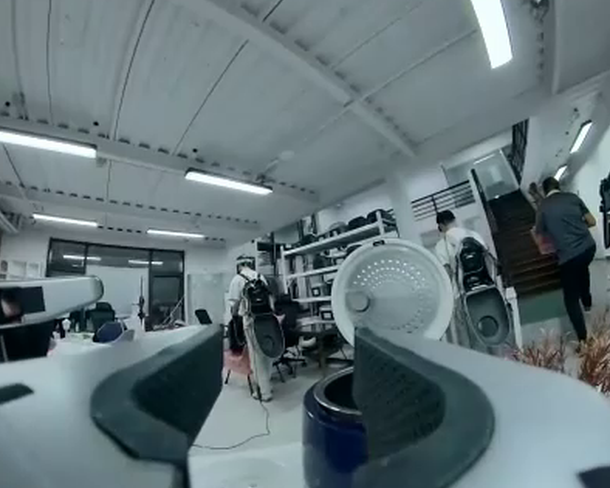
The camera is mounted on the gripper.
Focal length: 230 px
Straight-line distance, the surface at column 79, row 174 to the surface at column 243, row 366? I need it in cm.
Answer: 319.0 cm
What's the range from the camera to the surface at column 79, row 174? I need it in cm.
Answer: 221.4 cm
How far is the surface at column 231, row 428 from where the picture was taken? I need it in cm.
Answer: 160.1 cm
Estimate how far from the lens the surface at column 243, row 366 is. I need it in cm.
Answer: 236.0 cm
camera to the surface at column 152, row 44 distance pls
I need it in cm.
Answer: 105.9 cm
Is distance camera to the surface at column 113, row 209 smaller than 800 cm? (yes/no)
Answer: yes
